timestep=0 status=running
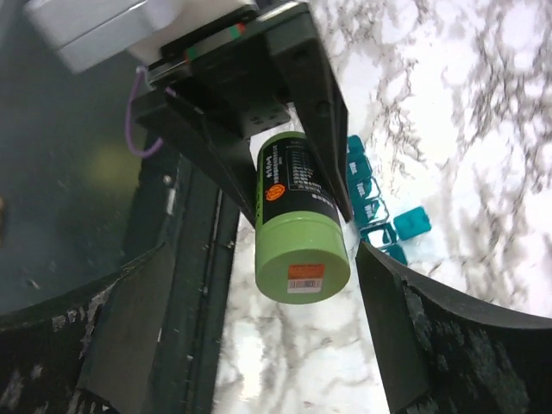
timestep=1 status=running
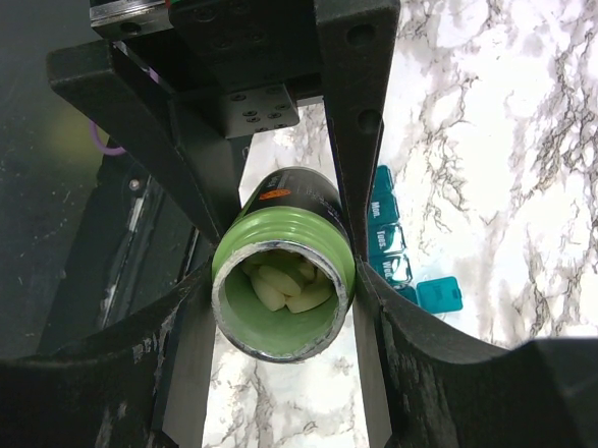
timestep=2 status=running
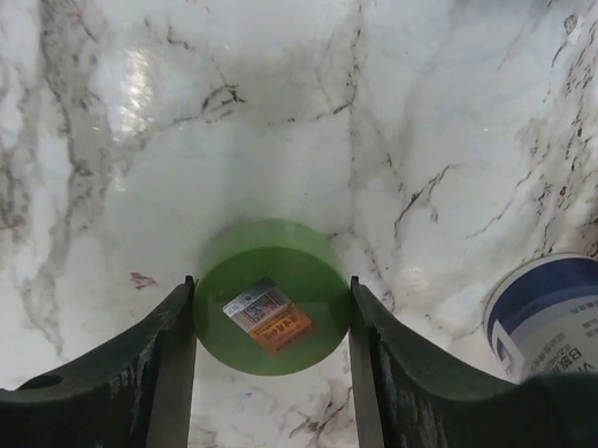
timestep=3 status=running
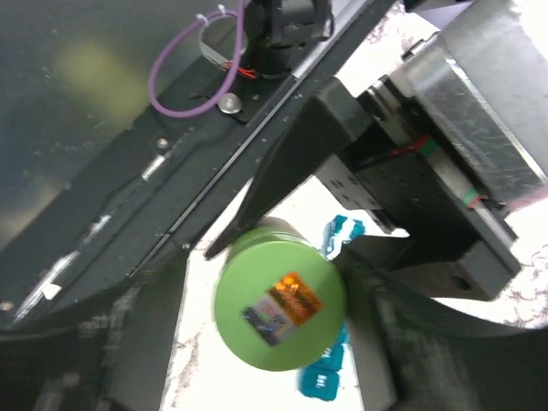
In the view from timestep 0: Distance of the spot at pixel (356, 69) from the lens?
about 18.6 inches
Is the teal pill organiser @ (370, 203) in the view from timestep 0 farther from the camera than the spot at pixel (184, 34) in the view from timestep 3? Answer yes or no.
no
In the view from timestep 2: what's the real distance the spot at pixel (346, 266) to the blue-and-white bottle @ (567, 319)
about 2.7 inches
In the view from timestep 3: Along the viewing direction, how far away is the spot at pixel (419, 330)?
about 2.7 inches
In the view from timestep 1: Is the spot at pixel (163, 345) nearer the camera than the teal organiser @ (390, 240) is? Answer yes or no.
yes
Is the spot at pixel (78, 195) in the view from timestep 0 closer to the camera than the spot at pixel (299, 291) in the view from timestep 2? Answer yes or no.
no
